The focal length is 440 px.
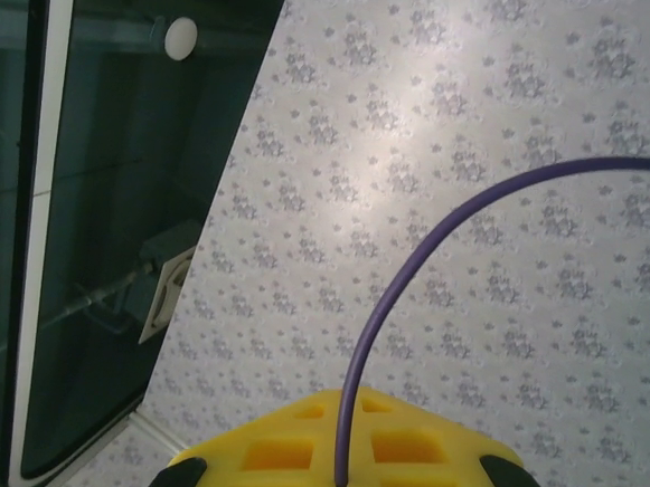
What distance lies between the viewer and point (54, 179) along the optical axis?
5.907 ft

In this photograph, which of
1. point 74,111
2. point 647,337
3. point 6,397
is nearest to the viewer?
point 647,337

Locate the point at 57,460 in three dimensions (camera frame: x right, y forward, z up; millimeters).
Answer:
(-2071, 3409, -1687)

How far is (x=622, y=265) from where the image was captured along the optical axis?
1.688 ft

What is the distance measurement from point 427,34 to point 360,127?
0.14m

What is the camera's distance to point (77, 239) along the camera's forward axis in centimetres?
328.4

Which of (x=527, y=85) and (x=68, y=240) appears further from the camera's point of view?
(x=68, y=240)

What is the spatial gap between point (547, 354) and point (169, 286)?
330.7 cm

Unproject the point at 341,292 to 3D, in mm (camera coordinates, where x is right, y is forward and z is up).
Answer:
(27, 685, -76)

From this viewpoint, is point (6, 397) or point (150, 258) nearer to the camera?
point (6, 397)

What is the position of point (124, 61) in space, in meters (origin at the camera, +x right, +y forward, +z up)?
(-1.303, 2.861, 1.185)

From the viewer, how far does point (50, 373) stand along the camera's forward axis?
3.68m

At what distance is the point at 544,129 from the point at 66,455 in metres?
4.13

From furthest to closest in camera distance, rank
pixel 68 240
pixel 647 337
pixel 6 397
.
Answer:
pixel 68 240 > pixel 6 397 > pixel 647 337

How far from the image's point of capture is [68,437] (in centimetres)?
353.3

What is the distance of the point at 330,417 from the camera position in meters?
0.08

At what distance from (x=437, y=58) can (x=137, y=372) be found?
3.75 meters

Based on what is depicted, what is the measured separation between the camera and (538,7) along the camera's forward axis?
18.22 inches

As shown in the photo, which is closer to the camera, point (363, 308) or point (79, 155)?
point (363, 308)

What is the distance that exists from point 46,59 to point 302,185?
1348mm

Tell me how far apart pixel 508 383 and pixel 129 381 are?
363.3 centimetres

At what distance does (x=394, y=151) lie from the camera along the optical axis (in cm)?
57.8

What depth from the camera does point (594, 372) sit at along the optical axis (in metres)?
0.57
